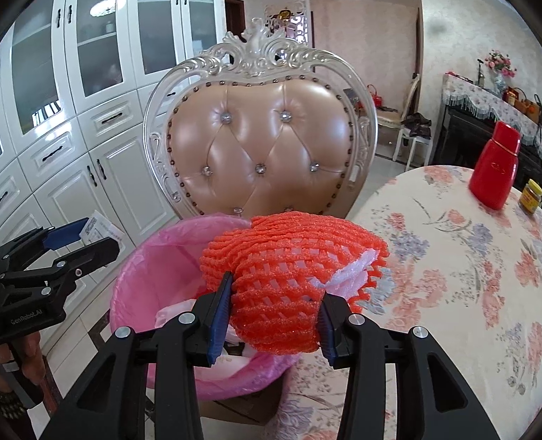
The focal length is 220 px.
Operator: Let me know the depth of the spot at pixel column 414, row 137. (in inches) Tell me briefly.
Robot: I'd estimate 69 inches.
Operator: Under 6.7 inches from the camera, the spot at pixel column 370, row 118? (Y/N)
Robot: N
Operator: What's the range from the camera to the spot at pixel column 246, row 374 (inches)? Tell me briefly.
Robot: About 6 inches.
